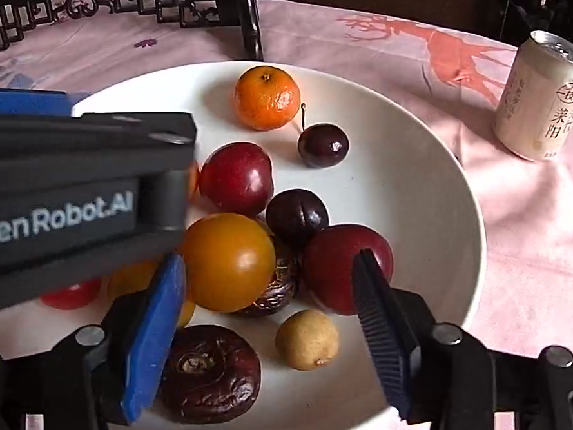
Splitting the image down the middle, would the right piece hold more or less of the white plate located at (412, 183) than the left piece?
(1) more (2) less
1
Would someone who claims the white plate located at (412, 183) lies right of the image centre be mistaken?
(1) yes (2) no
2
Would it be wrong to call the small tan fruit located at (307, 339) the larger one compared with the tangerine located at (267, 97)?
(1) yes (2) no
1
If each were laid down on its own shelf, which would need the longer shelf, the small tan fruit located at (307, 339) or the tangerine located at (267, 97)?
(1) the tangerine (2) the small tan fruit
1
For an observer opposite the camera and looking at it, does the dark cherry located at (323, 146) appear to the right of the yellow-orange fruit located at (227, 262)?
(1) yes (2) no
2
